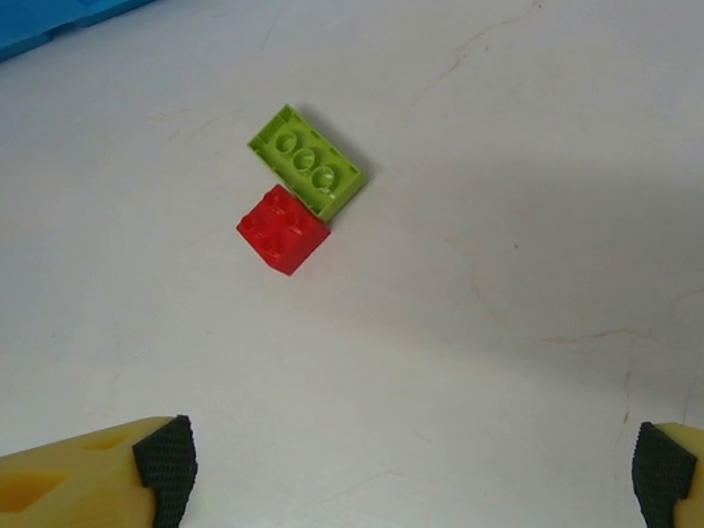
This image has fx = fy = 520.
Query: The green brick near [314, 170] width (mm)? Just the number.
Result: 32
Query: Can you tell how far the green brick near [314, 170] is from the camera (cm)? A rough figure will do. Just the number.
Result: 26
